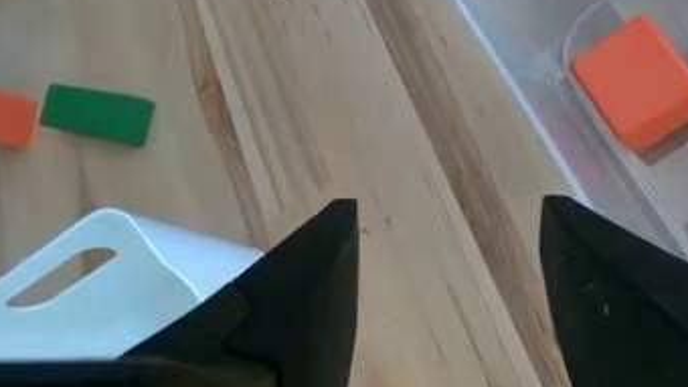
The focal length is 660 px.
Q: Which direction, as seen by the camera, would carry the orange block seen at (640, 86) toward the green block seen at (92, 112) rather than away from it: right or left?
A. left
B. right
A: A. left
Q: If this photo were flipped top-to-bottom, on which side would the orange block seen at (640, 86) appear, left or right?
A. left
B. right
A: B. right
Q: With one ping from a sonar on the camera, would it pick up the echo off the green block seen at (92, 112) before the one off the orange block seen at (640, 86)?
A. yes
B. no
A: B. no
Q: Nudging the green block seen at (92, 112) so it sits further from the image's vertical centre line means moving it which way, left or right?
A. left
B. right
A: A. left
